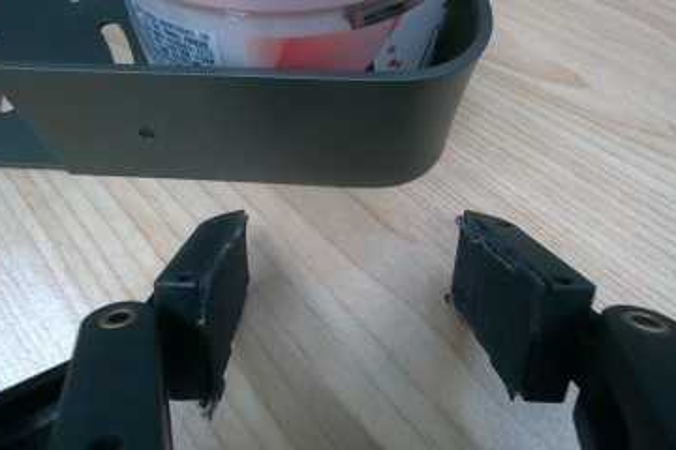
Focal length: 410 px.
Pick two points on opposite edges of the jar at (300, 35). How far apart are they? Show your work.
Physical size ≈ 7.7 cm
Opposite edges: (138, 35), (438, 35)
Apparent size = 438 - 138 = 300 px
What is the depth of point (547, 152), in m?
0.131
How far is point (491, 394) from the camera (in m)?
0.095
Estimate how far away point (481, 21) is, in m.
0.100
